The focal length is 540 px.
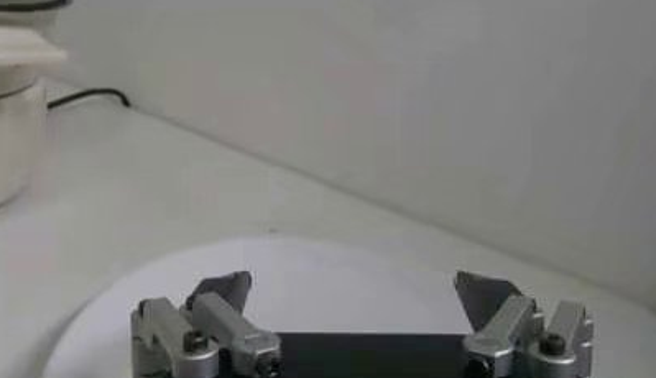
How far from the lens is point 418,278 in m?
0.445

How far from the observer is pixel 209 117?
64.4 centimetres

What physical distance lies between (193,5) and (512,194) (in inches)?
16.22

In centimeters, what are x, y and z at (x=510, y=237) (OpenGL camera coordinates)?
(19.3, -5.1, -57.1)

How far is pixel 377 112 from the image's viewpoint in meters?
0.576

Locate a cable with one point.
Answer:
[101, 91]

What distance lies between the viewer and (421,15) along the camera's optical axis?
0.532m

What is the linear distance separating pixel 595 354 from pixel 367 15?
376mm

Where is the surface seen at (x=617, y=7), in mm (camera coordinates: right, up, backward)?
(263, 165, -476)

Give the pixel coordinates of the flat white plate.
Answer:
(112,295)

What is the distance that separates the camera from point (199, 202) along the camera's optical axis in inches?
19.49

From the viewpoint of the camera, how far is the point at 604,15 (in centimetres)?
48.1

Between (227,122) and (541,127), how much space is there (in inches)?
13.73

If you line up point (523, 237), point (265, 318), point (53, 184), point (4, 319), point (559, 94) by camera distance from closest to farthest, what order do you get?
1. point (4, 319)
2. point (265, 318)
3. point (53, 184)
4. point (559, 94)
5. point (523, 237)

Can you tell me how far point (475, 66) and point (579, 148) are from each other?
0.129m

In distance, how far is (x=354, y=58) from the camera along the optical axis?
567 mm

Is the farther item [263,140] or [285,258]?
[263,140]

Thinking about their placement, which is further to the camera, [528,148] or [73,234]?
[528,148]

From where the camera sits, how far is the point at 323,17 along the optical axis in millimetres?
565
